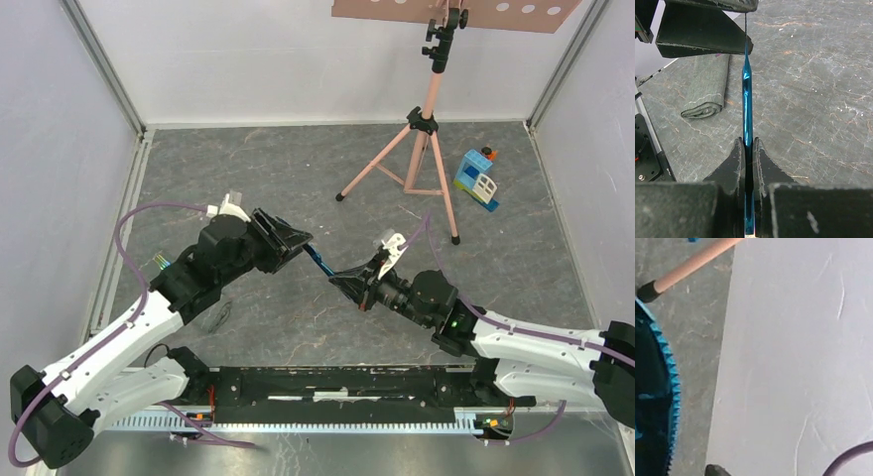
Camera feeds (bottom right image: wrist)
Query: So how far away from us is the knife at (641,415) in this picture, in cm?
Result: 15.7 centimetres, roughly.
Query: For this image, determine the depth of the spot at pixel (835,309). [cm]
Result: Around 80.1 centimetres.
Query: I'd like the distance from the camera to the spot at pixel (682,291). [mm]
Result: It's 658 millimetres away.
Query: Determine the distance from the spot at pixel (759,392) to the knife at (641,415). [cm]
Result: Just about 66.3 centimetres.
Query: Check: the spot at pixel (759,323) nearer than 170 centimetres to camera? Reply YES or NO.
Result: YES
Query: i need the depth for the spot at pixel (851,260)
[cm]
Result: Approximately 80.3 centimetres.
